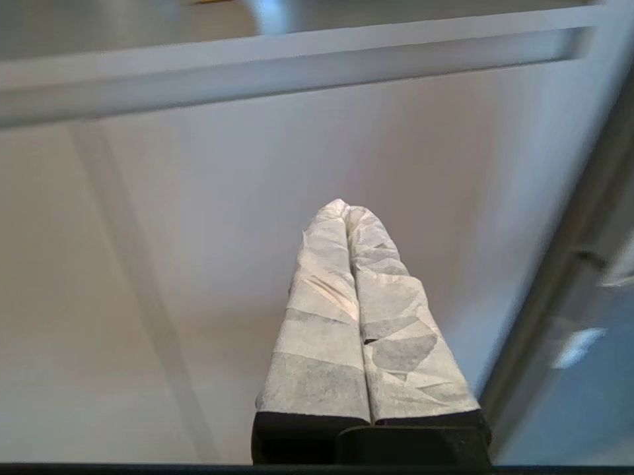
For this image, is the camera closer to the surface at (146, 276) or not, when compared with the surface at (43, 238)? No
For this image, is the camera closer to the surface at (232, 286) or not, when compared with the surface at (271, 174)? No
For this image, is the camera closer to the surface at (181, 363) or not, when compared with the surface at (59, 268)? No
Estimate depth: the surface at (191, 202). About 316 millimetres
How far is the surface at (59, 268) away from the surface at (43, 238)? About 29 millimetres
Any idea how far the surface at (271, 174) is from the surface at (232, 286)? About 116 millimetres
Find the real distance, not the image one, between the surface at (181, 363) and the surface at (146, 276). About 129 millimetres
